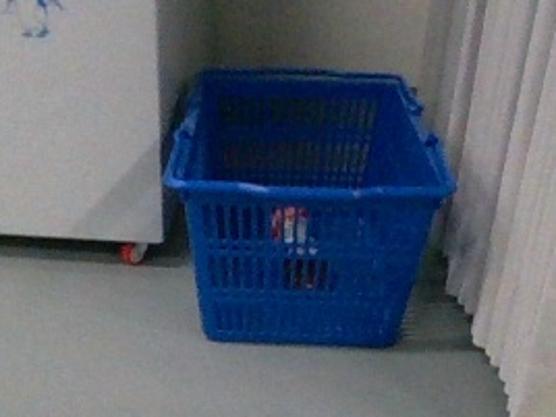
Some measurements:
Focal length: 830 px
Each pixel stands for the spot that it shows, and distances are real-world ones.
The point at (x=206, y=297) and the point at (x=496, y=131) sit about 39.9 centimetres from each other.
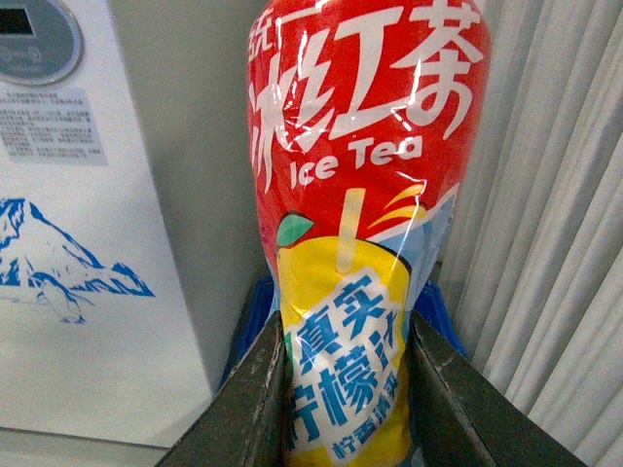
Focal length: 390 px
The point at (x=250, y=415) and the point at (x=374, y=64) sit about 6.7 centimetres from each other.
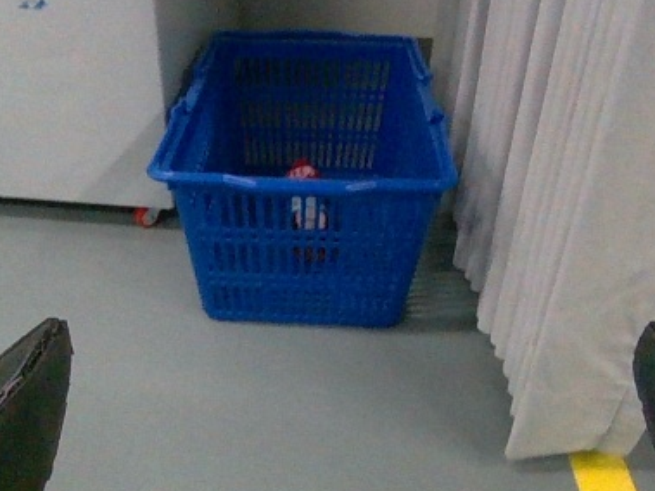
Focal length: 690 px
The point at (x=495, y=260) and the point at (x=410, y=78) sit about 30.2 centimetres from each other.
